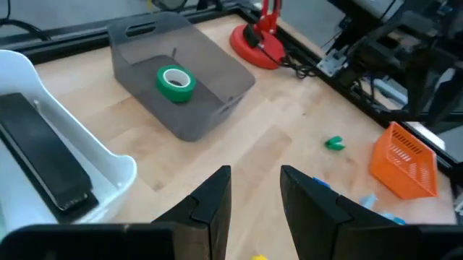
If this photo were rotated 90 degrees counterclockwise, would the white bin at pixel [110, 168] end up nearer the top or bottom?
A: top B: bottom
B
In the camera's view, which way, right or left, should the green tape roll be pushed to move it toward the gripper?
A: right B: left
A
